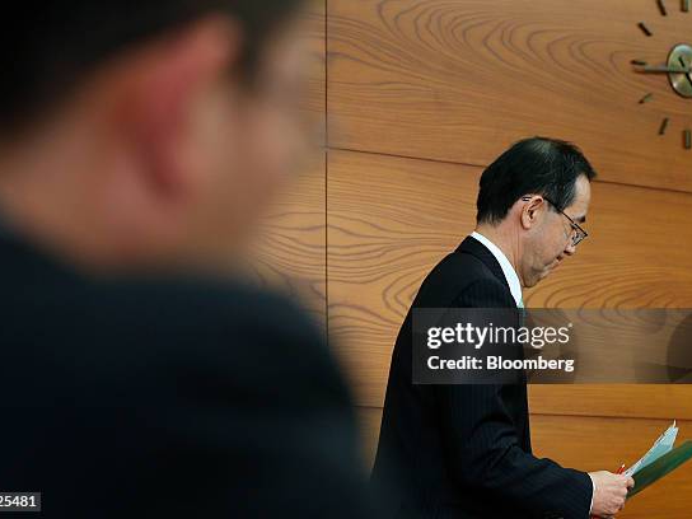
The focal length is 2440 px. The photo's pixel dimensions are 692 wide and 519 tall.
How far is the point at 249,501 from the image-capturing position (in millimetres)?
1258

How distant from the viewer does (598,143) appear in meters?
7.81

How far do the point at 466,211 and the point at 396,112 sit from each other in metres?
0.44

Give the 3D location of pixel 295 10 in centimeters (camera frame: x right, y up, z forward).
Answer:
(-3, 13, 132)

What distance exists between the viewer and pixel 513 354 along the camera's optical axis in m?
4.19

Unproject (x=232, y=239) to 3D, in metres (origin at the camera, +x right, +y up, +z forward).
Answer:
(-0.06, 0.01, 1.25)

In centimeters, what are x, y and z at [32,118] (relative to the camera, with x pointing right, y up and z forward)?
(-17, 8, 132)

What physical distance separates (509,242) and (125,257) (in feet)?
11.1

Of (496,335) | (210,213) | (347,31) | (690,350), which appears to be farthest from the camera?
(690,350)

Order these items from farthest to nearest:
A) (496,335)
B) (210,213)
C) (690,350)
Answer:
1. (690,350)
2. (496,335)
3. (210,213)

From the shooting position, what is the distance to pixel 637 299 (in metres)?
7.90

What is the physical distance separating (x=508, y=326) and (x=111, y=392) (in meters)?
2.91

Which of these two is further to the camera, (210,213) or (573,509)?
(573,509)

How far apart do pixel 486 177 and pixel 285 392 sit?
3.48m

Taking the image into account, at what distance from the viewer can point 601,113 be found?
785 cm

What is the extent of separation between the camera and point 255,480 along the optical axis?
1258mm

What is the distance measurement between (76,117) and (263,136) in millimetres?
102

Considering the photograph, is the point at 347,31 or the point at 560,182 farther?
the point at 347,31

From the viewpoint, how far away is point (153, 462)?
125cm

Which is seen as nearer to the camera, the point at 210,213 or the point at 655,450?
the point at 210,213

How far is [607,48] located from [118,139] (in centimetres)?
678

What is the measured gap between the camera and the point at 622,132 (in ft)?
26.0

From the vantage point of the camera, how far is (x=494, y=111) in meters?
7.40
